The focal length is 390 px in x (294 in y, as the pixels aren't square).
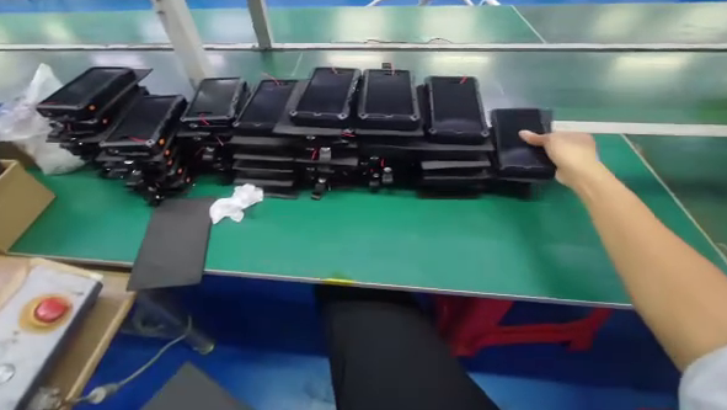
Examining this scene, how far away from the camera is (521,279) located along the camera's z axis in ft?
2.265

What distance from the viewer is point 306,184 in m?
0.655

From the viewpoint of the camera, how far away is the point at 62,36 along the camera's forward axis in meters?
5.453

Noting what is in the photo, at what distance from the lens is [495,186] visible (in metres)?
0.680

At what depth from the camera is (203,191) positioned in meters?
0.656

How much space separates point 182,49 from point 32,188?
394mm

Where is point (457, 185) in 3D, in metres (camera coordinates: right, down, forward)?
(0.151, -0.048, 0.671)

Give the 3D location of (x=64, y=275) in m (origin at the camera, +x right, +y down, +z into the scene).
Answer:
(-0.370, 0.114, 0.483)

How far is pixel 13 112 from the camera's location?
0.562 meters

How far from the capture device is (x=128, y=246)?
729 mm

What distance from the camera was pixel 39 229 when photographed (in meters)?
0.728

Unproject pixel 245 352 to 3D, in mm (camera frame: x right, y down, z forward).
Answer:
(-332, 509, 1202)

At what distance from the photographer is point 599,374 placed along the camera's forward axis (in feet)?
3.644
